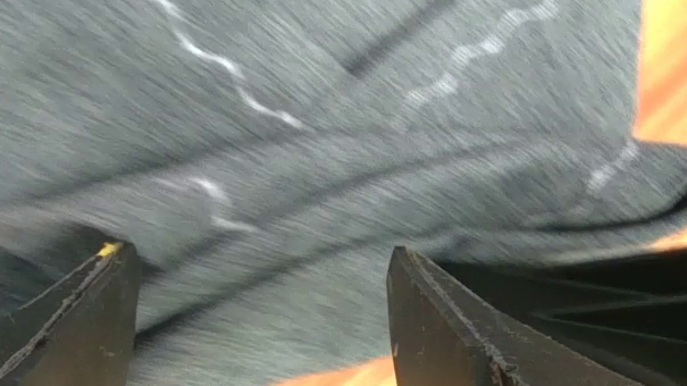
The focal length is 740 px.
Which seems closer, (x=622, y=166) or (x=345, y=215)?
(x=345, y=215)

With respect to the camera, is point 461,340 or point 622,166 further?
point 622,166

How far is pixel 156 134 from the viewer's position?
0.183 m

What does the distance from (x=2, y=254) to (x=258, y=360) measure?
0.070 m

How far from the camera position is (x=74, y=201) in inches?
6.70

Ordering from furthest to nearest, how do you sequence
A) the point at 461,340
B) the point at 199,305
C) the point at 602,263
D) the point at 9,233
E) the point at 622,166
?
1. the point at 622,166
2. the point at 602,263
3. the point at 199,305
4. the point at 9,233
5. the point at 461,340

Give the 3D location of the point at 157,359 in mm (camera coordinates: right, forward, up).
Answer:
(-46, 178, -41)

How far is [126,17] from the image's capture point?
0.176 metres

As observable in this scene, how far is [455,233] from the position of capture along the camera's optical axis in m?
0.220

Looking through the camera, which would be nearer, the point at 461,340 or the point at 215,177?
the point at 461,340

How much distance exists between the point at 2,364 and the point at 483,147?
0.166 metres

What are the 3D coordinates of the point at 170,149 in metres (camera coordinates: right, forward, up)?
(-0.045, 0.186, 0.011)

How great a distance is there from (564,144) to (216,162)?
0.111 metres

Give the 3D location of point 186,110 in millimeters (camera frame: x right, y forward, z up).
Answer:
(-41, 187, 21)

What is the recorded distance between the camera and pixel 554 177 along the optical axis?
0.760 ft

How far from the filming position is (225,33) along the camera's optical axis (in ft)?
0.621

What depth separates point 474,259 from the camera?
0.729 ft

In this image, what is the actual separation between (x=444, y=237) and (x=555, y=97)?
0.216ft

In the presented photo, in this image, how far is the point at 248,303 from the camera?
0.621 ft

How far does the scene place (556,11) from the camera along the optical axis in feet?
0.797

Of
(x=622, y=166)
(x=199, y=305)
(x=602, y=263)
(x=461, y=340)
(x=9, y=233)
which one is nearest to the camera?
(x=461, y=340)

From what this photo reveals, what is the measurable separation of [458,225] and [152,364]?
9.6cm
